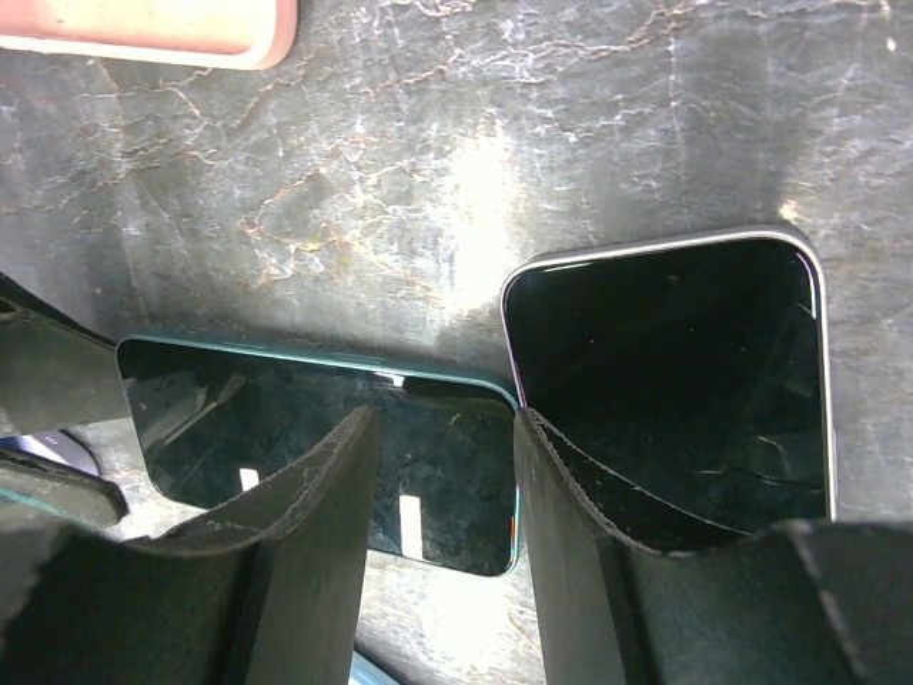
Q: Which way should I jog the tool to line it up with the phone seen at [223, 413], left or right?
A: Left
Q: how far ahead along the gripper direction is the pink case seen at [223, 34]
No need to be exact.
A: Approx. 0.08 m
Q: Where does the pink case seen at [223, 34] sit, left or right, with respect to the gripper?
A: Left
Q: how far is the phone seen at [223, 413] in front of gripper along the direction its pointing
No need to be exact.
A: Approx. 0.03 m
